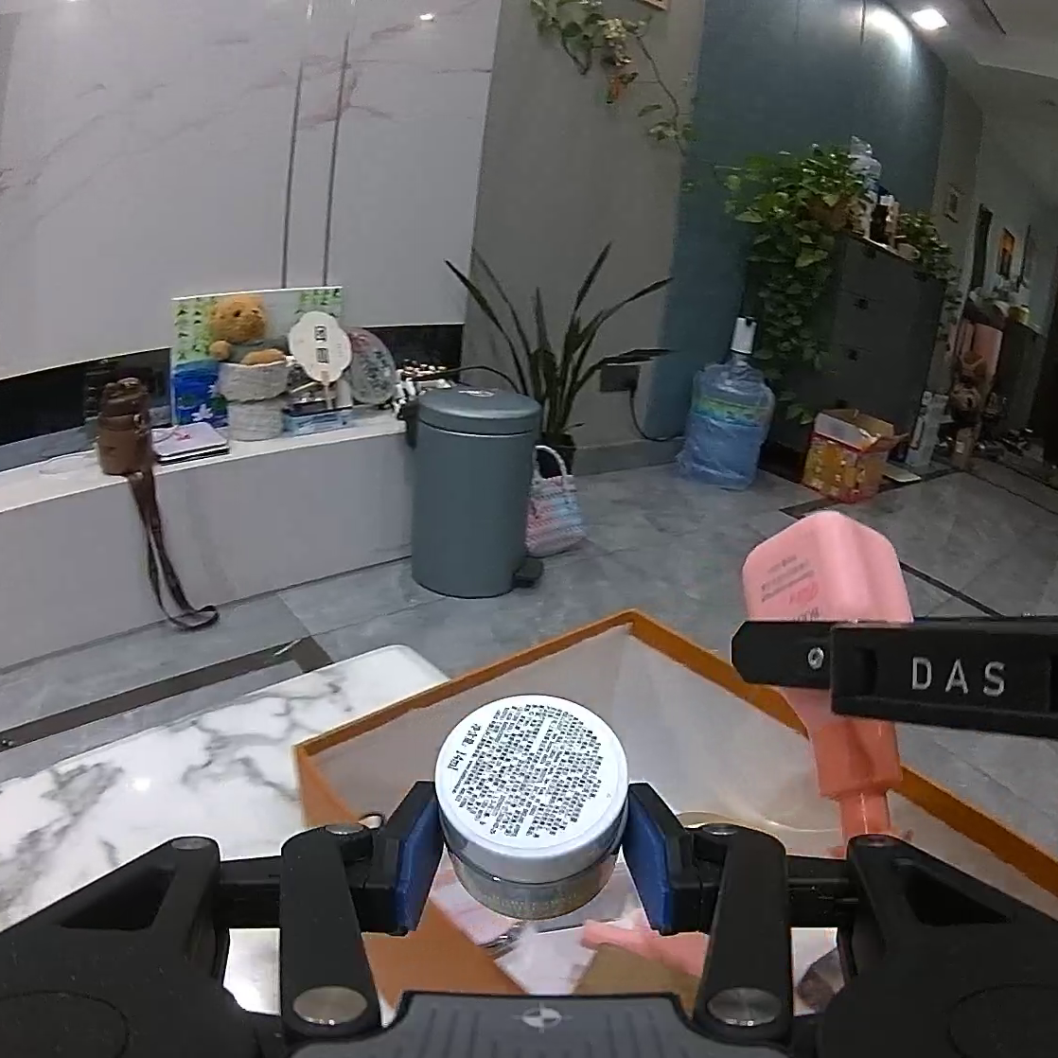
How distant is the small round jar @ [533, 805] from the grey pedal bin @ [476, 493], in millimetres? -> 1259 mm
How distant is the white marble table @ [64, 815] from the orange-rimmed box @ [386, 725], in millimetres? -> 238 mm
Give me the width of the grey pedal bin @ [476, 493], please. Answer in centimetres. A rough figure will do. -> 24 cm
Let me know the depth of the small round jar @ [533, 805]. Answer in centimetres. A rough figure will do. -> 13 cm
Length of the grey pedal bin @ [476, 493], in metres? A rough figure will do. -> 0.42 m
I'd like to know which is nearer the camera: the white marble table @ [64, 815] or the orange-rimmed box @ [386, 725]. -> the orange-rimmed box
